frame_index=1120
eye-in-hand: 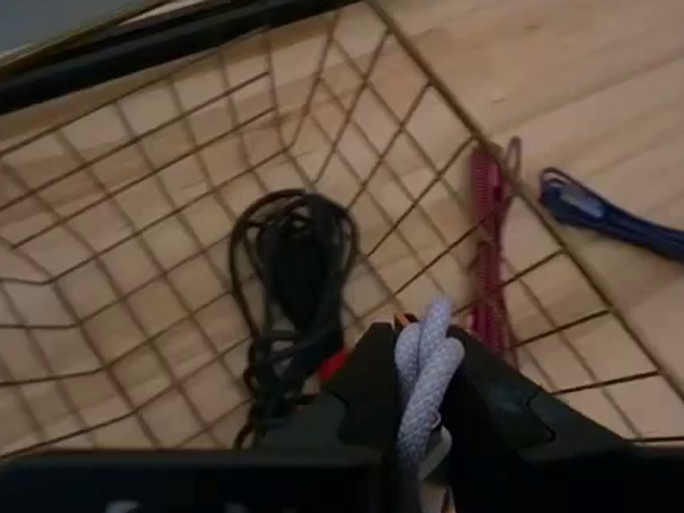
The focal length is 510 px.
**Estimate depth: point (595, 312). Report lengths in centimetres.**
31.5

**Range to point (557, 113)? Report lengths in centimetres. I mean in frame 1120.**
35.4

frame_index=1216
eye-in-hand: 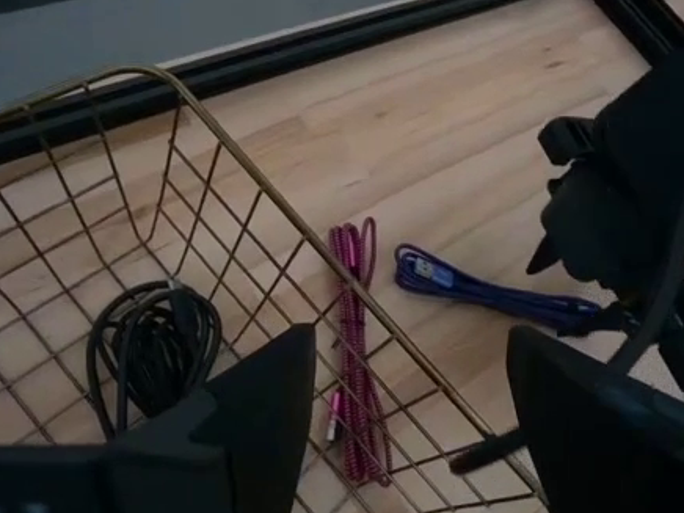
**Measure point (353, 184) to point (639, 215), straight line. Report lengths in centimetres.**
21.1

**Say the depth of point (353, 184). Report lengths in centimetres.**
38.5

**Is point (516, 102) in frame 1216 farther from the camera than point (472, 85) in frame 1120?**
yep

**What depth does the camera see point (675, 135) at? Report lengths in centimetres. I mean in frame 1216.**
18.8

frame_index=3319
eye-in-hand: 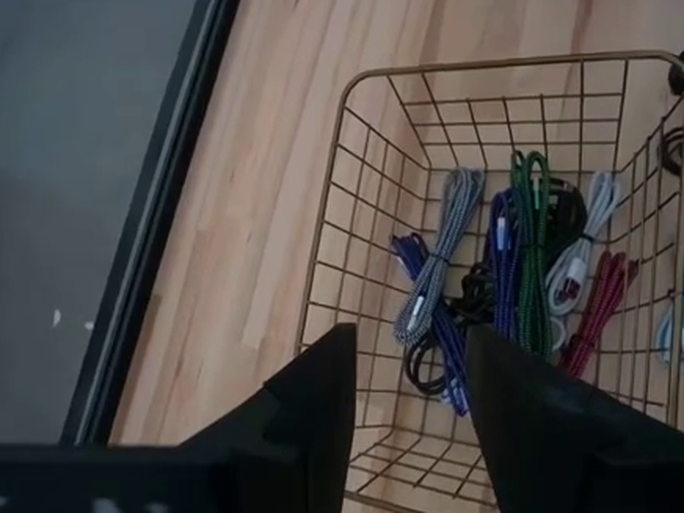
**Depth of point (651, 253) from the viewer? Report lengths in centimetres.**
36.6

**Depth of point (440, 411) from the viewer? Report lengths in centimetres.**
40.9

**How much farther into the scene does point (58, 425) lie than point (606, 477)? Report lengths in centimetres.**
169.5

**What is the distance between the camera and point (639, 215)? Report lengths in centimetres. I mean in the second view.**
21.8

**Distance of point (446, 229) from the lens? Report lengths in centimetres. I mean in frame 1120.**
32.1

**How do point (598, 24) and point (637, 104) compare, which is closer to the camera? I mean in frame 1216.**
point (637, 104)

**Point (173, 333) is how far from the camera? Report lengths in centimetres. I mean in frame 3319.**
54.4

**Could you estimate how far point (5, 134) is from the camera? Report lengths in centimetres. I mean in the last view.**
225.0

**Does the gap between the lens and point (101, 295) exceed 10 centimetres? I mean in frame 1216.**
yep

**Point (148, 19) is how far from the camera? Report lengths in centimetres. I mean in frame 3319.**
201.0

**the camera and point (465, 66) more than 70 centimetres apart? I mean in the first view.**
nope

